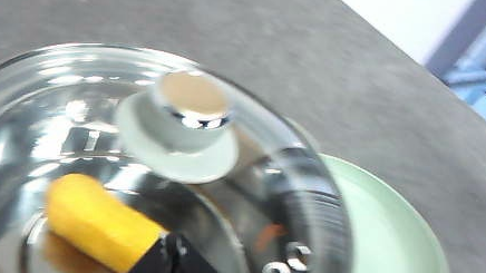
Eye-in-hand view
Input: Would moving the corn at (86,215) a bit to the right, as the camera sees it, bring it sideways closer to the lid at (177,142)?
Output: yes
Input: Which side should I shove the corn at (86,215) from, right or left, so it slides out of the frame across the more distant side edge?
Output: left
